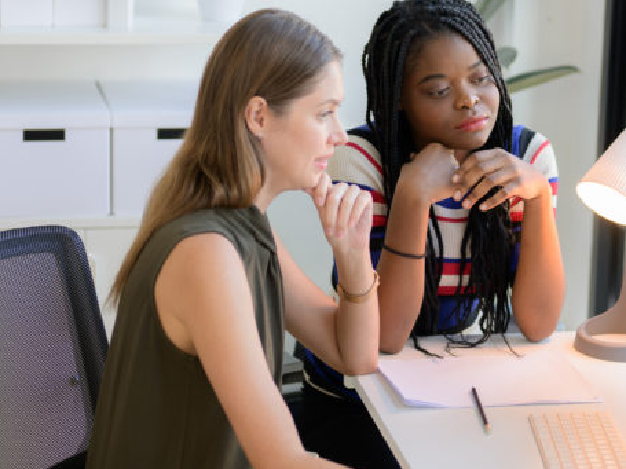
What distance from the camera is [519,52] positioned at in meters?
3.50

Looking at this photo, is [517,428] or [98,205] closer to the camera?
[517,428]

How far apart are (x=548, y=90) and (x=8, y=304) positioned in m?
1.95

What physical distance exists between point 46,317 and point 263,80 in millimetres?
440

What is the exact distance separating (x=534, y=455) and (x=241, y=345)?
45 centimetres

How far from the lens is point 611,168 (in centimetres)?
214

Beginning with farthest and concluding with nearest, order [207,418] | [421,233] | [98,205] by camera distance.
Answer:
[98,205] → [421,233] → [207,418]

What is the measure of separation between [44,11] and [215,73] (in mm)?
1220

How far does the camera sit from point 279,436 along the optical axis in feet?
5.58

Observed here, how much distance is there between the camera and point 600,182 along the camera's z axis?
7.03ft

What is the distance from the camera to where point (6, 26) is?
9.87 feet

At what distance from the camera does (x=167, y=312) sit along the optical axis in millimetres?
1756

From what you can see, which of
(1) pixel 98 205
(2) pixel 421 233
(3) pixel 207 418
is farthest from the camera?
(1) pixel 98 205

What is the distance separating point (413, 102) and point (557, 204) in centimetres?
135

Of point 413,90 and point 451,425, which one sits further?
point 413,90

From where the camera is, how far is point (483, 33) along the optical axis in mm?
2377

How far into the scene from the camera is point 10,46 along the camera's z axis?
3.31 meters

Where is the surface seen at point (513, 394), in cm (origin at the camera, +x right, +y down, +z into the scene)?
(29, 23, 210)

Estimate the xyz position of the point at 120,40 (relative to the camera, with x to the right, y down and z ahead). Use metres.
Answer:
(-0.39, -0.40, 2.99)

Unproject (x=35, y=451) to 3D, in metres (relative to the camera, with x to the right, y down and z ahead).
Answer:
(-0.37, 0.29, 1.94)

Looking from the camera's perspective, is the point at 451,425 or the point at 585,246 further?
the point at 585,246

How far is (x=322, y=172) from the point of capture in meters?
2.00

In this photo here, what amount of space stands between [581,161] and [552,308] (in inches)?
50.1
